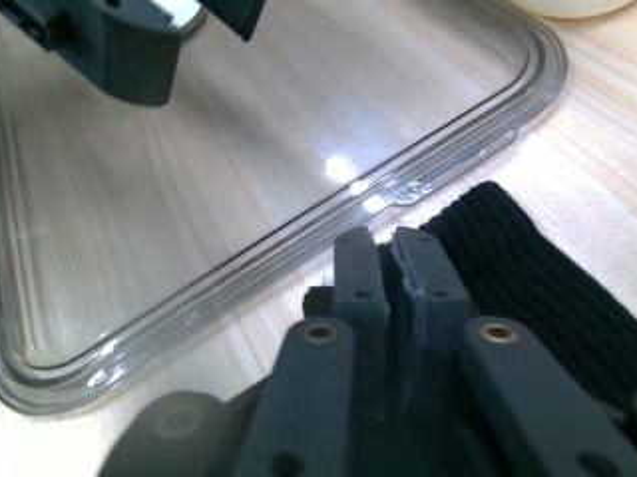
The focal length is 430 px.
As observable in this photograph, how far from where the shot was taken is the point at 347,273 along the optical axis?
83 millimetres

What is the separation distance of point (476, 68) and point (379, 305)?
4.14 inches

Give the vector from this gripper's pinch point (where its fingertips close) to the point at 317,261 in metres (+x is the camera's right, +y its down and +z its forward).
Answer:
(-0.016, 0.000, 0.012)

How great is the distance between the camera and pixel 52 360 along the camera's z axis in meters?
0.132

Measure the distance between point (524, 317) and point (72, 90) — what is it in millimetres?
213

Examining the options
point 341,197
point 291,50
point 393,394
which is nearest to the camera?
point 393,394

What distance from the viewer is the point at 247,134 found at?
15.8 cm

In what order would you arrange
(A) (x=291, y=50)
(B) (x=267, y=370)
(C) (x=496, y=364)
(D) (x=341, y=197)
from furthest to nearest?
(A) (x=291, y=50) > (D) (x=341, y=197) > (B) (x=267, y=370) > (C) (x=496, y=364)

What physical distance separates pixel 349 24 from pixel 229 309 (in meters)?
0.121

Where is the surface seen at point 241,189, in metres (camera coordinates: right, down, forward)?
(-0.025, -0.016, 0.147)

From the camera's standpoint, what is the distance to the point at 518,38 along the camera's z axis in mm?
141

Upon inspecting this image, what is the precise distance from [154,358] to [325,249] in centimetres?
5.8

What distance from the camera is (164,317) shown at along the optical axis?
0.131 m

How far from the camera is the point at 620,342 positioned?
74 millimetres

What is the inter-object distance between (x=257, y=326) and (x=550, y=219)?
0.084 metres

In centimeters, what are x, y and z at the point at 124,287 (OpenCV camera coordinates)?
(-6.1, 1.5, 14.1)

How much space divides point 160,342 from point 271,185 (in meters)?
0.059

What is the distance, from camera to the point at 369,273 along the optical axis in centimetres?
8.3

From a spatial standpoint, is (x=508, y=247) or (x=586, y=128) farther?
(x=586, y=128)

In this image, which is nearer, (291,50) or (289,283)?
(289,283)

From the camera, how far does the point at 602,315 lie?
7.7cm

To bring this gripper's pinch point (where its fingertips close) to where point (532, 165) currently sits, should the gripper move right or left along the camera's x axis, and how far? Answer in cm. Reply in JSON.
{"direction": "right", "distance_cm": 4.6}

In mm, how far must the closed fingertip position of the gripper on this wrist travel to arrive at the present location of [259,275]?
37

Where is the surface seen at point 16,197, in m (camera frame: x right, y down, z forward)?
(-0.118, -0.016, 0.176)

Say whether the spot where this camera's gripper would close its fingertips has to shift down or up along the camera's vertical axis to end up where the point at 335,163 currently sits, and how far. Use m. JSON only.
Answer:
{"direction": "up", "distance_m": 0.030}

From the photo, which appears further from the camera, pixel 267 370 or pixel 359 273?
pixel 267 370

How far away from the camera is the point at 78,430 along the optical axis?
4.78 inches
